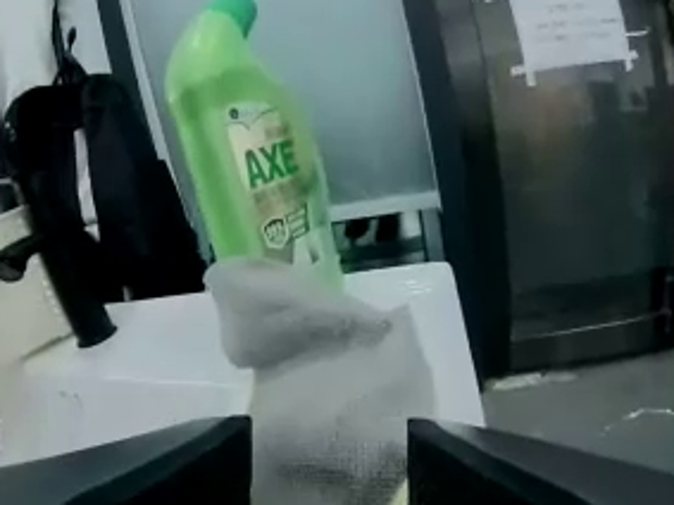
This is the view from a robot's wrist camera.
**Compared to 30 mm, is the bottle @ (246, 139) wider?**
Yes.

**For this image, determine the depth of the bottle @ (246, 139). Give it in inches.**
~7.2 in.

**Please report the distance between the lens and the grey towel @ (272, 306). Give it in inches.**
~6.9 in.

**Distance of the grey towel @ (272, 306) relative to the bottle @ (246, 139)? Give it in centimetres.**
~8.7 cm.

